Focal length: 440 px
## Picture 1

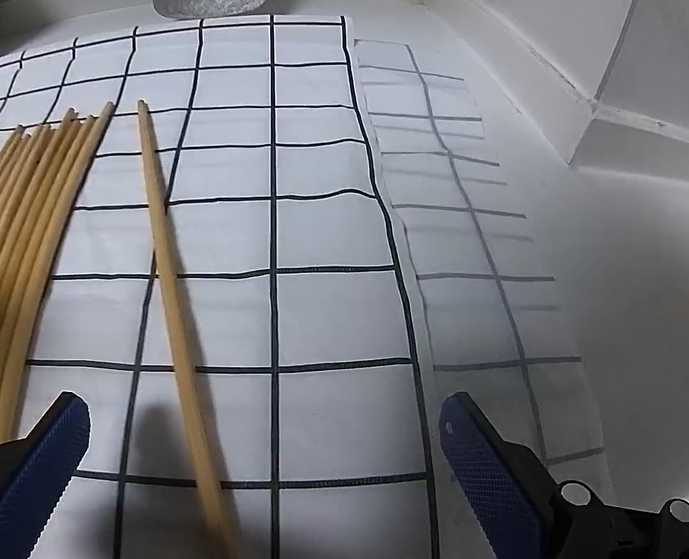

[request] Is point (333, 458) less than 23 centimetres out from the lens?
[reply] yes
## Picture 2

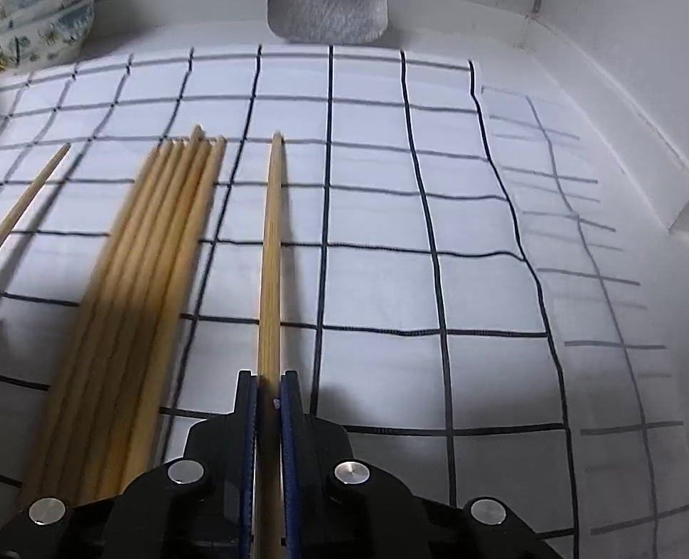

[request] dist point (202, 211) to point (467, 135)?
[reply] Just about 16 centimetres.
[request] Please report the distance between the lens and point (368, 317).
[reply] Around 17 centimetres.
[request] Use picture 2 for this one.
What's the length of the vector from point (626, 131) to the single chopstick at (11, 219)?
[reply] The distance is about 40 centimetres.
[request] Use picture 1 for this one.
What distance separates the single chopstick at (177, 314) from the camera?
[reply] Somewhere near 14 centimetres.
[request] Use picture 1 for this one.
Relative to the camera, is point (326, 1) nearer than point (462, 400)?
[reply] no
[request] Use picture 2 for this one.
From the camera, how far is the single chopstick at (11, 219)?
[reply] The single chopstick at (11, 219) sits about 17 centimetres away.
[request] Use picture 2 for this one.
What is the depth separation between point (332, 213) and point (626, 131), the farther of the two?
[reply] Estimated 7 centimetres.
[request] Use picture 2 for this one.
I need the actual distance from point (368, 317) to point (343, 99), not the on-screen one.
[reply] roughly 15 centimetres
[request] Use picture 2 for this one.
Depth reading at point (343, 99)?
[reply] Point (343, 99) sits about 25 centimetres away.
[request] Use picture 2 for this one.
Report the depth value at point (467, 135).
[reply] Depth: 25 centimetres.
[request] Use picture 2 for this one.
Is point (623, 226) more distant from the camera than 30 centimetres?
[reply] no
